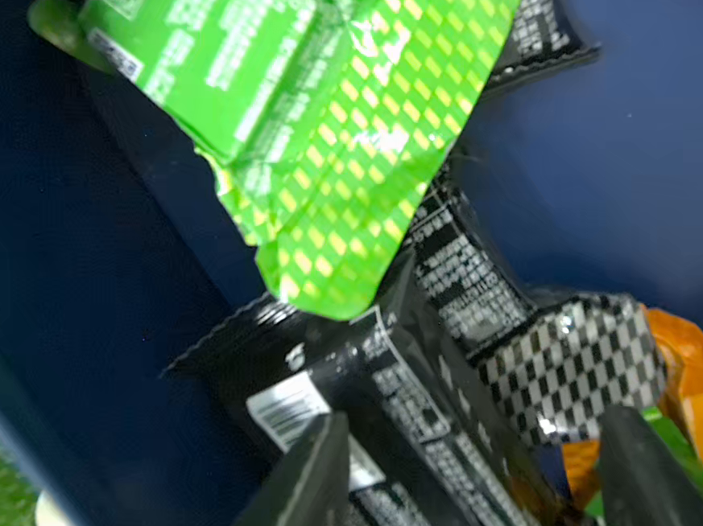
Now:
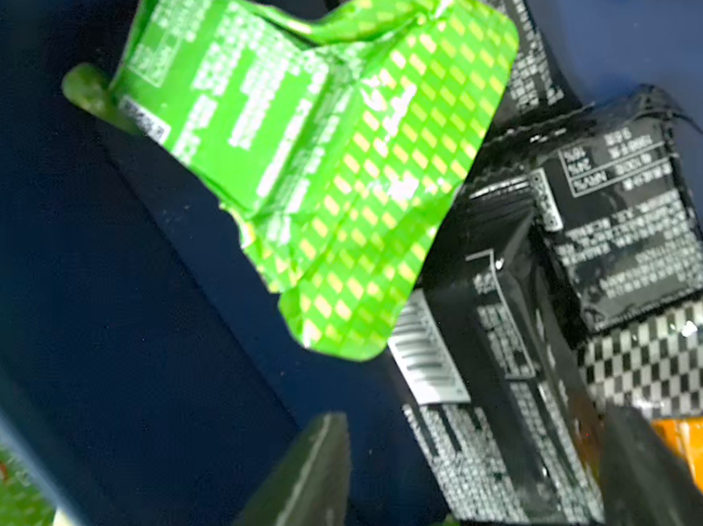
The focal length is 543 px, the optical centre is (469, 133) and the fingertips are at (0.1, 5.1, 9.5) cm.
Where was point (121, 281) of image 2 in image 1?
[100, 234]
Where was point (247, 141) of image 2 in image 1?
[225, 81]
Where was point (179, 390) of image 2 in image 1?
[163, 353]
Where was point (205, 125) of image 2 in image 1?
[181, 62]
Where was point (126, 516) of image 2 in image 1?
[110, 495]
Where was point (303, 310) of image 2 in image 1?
[282, 265]
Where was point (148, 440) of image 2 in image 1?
[131, 404]
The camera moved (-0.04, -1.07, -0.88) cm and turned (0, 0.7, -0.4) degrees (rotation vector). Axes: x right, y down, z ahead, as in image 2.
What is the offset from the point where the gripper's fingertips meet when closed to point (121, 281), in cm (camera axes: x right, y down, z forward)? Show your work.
Match in image 1: (100, 234)
Lens distortion: small, but non-square pixels can throw off triangulation
Estimated depth ≈ 11.4 cm
Right of the camera ≈ -7.3 cm
Down from the camera ≈ 2.9 cm
From the fingertips = (right, down, depth) − fingertips = (-7.3, 2.9, 11.4) − (0.1, 5.1, 9.5) = (-7.4, -2.2, 1.9) cm
Is that point where the fingertips would close? no
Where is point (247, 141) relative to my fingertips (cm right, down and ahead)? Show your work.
Match in image 1: (225, 81)
Lens distortion: small
With the camera's turn undone = (225, 81) rotated by (0, -0.7, 0.4) degrees = (217, 79)
Parallax in y = 79 − 141 = -62 px
Pixels from centre = 79 − 133 = -54 px
Depth = (focal length × move down − pixels from centre × move ahead) ÷ parallax = (543 × (-1.07) − (-54) × (-0.88)) ÷ (-62) = (-581.01 − 47.52) ÷ (-62) = -628.53 ÷ (-62) = 10.1 cm
Right of the camera = (x − centre x) × depth ÷ focal length = (247 − 469) × 10.1 ÷ 543 = -4.1 cm
Down from the camera = (y − centre y) × depth ÷ focal length = (141 − 133) × 10.1 ÷ 543 = 0.1 cm
From the fingertips = (right, down, depth) − fingertips = (-4.1, 0.1, 10.1) − (0.1, 5.1, 9.5) = (-4.2, -5.0, 0.6) cm
Is that point where the fingertips would close? no
